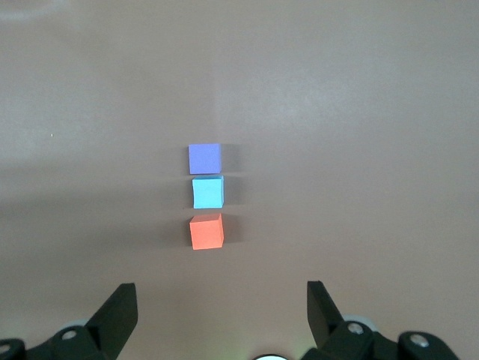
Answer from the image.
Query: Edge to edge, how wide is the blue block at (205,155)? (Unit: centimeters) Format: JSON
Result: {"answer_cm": 6.2}
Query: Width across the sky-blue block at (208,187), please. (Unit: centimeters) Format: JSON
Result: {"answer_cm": 6.2}
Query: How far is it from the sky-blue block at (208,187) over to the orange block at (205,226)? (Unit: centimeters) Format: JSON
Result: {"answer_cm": 8.4}
